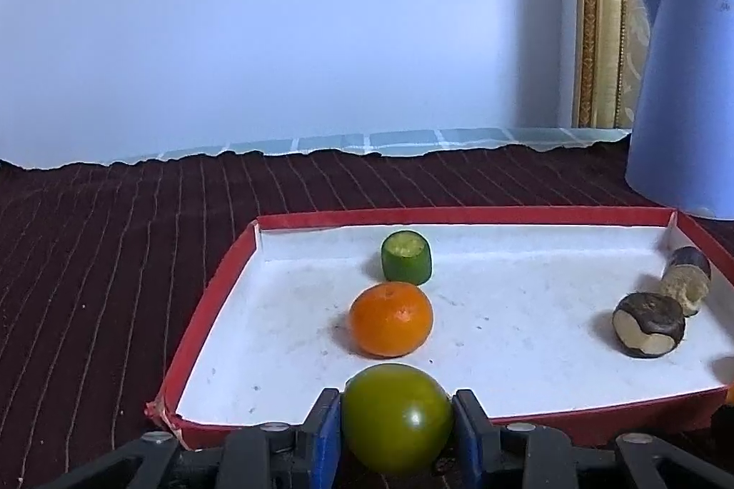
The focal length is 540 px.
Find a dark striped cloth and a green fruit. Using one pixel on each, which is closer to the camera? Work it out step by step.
Dark striped cloth: pixel (18, 360), depth: about 27.7 cm
Green fruit: pixel (395, 412), depth: about 13.5 cm
Depths: 13.5 < 27.7
Closer: green fruit
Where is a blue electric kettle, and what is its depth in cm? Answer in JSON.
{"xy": [705, 138], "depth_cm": 41.8}
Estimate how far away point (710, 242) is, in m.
0.328
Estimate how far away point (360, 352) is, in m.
0.288
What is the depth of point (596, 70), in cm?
73.3
